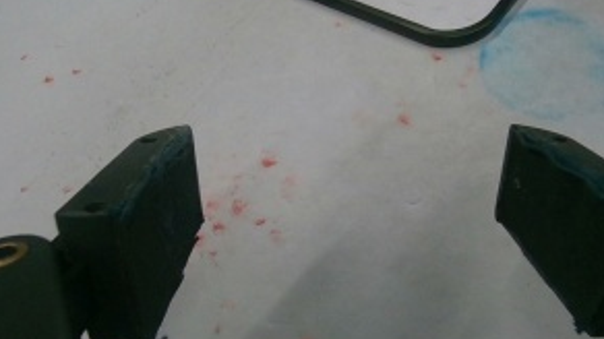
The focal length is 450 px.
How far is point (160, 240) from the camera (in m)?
0.09
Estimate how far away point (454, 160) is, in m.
0.14
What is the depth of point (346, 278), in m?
0.12
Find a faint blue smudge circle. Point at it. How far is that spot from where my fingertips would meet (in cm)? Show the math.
Where the fingertips would meet: at (346, 164), depth ≈ 10.8 cm
Faint blue smudge circle: at (553, 69), depth ≈ 14.6 cm
Ahead = object depth - fingertip depth = 14.6 - 10.8 = 3.8 cm
Right of the fingertips ≈ 6.9 cm
Down from the fingertips ≈ -3.3 cm
Distance = √(ahead² + right² + down²) = √(3.8² + 6.9² + (-3.3)²) = 8.5 cm
